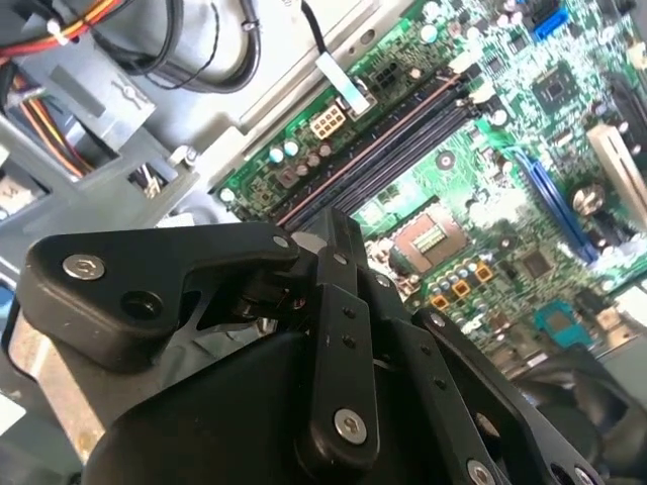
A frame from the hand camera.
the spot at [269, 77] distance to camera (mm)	238
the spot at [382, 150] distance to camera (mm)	240
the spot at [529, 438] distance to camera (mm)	83
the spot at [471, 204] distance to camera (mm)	260
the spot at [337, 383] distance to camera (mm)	69
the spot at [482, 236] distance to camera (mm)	270
